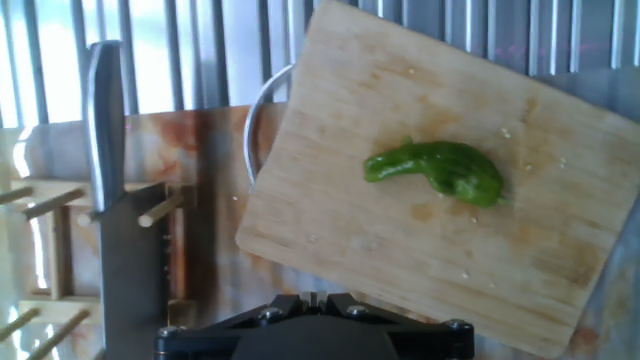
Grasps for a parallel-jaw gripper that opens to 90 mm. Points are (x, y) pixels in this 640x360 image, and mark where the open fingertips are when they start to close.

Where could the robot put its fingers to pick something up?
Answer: [[421, 198], [440, 126]]

